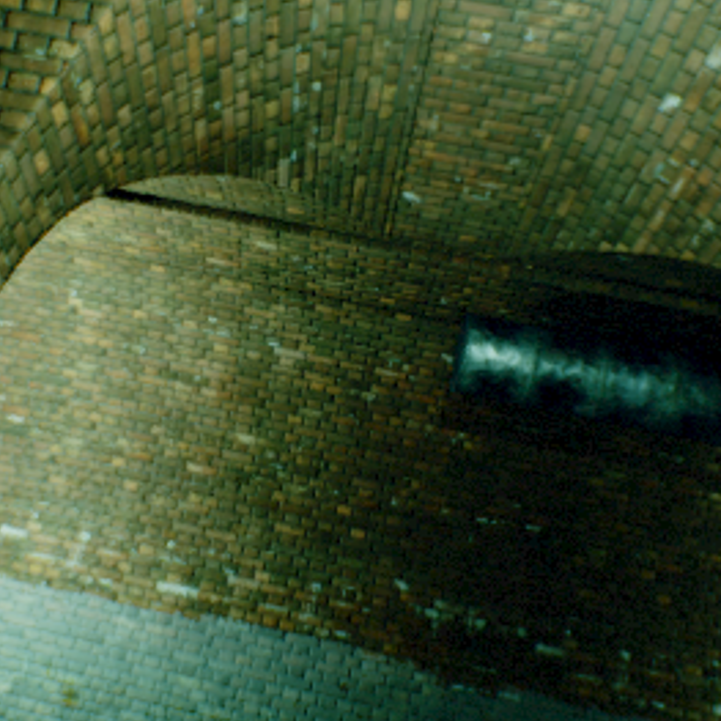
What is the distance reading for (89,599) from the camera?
25.9 feet

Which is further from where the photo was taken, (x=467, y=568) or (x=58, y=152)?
(x=467, y=568)

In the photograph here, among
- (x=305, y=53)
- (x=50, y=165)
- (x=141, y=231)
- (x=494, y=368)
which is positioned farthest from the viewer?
(x=141, y=231)

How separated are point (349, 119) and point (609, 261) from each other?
2.19 metres

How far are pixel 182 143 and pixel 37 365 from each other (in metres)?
4.07

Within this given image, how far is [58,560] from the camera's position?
26.2 ft

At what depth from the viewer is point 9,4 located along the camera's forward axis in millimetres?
3877

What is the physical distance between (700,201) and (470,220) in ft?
5.39

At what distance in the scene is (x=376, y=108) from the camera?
5.45m

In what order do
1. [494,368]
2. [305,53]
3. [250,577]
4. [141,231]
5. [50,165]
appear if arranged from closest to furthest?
[50,165]
[305,53]
[494,368]
[141,231]
[250,577]

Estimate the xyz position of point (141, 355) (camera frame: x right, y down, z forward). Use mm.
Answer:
(-2091, -66, 8139)

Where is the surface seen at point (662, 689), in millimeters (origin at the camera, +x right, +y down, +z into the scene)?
(2615, 2873, 8043)

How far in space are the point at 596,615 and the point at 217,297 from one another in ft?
14.7

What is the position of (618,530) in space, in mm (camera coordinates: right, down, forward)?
(2335, 1543, 8326)

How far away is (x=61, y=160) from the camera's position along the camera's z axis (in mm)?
4226

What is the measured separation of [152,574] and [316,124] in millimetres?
4592

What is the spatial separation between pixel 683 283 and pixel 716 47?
2.32 m

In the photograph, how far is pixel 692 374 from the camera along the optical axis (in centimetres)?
648

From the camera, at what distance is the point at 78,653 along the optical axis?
25.2 ft

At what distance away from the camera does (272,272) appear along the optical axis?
7.21m

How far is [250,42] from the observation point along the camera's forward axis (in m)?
4.66

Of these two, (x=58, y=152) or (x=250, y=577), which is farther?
(x=250, y=577)

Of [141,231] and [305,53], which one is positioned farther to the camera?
[141,231]
